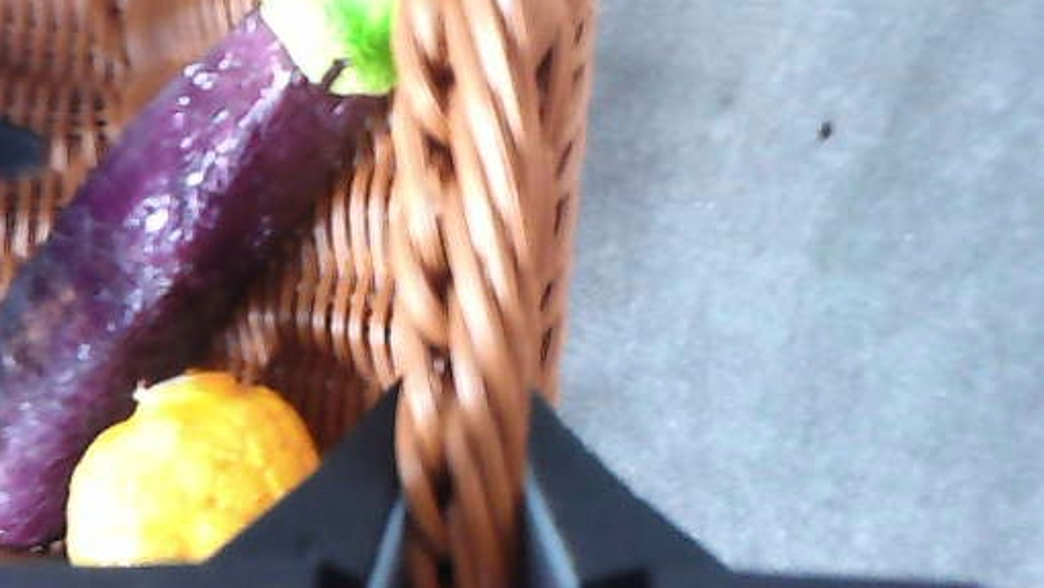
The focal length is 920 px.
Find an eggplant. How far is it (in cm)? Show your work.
Pixel: (224, 162)
Endpoints: (97, 167), (248, 286)
Size in the image = √((248 - 97)² + (286 - 167)²) = 192 px
Real size ≈ 3.9 cm
Distance from the camera = focal length · real size / size in the image = 920 · 3.9 / 192 = 18.7 cm
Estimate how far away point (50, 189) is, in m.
0.231
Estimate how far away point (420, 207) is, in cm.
9.6
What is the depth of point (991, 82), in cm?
19.1
